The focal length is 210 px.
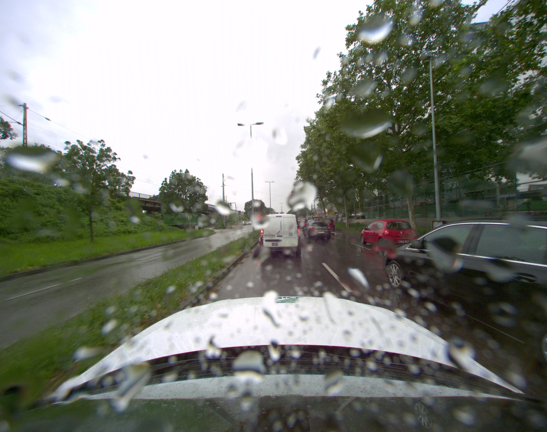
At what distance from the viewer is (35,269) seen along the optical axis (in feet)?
27.7

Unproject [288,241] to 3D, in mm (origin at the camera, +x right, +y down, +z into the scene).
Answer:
(583, 1008, 8407)

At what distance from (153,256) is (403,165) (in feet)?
51.9

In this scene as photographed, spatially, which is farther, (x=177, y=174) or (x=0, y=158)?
(x=0, y=158)

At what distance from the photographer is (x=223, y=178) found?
50.9m

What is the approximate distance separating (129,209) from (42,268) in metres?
25.7

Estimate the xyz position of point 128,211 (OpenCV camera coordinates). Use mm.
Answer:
(-20277, -587, 30047)

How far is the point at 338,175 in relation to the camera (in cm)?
2692

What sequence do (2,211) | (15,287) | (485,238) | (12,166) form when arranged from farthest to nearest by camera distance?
1. (12,166)
2. (2,211)
3. (15,287)
4. (485,238)

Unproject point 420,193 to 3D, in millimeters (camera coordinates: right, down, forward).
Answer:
(28166, -4256, 39428)

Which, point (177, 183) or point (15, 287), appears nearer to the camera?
point (15, 287)

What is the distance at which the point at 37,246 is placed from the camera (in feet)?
43.0

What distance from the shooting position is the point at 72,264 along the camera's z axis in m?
9.82

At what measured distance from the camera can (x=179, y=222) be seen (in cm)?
4865

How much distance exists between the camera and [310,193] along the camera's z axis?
1899 inches

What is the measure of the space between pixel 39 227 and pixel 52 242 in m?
2.62

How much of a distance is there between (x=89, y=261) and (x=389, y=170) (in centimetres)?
1873

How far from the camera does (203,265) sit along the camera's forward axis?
6062mm

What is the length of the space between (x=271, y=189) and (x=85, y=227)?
68.1 ft

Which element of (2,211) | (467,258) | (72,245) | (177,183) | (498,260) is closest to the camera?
(498,260)

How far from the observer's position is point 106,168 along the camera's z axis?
15909mm

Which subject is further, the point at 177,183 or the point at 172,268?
the point at 177,183

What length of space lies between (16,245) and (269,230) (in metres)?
16.0
